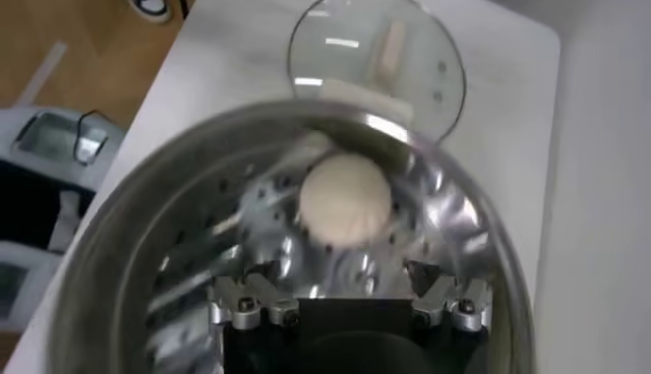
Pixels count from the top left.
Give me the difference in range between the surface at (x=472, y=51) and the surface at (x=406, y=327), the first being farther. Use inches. 16.5 in.
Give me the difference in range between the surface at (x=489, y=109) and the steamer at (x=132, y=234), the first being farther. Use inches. 12.5 in.
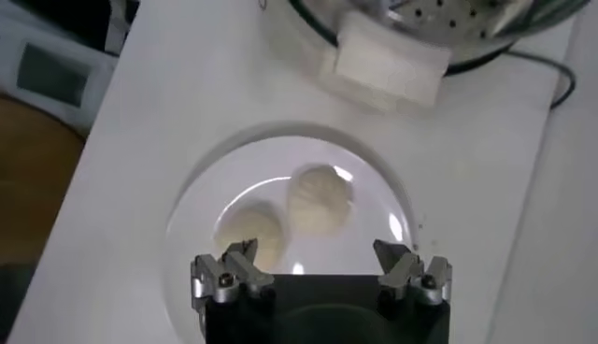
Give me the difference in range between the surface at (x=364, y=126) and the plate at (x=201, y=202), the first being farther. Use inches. 2.2 in.
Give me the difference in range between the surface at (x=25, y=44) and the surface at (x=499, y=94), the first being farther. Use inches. 14.2 in.
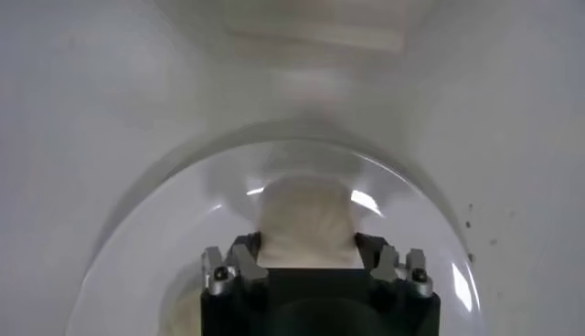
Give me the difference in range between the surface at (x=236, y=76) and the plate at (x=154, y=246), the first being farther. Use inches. 1.4 in.
